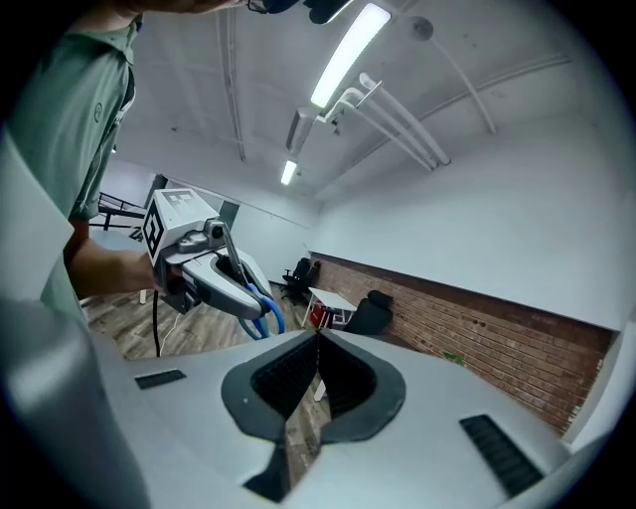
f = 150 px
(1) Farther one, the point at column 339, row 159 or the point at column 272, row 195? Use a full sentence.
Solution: Measured from the camera, the farther of the point at column 339, row 159 and the point at column 272, row 195 is the point at column 272, row 195.
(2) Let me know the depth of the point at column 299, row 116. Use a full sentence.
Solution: The estimated depth of the point at column 299, row 116 from the camera is 1.37 meters.
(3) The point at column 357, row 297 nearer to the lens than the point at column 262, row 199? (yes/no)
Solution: Yes
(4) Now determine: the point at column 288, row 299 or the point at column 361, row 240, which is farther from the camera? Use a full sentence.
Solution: Out of the point at column 288, row 299 and the point at column 361, row 240, the one further from the camera is the point at column 288, row 299.
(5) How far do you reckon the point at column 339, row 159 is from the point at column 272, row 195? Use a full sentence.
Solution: The 3D distance between the point at column 339, row 159 and the point at column 272, row 195 comes to 2.46 meters.
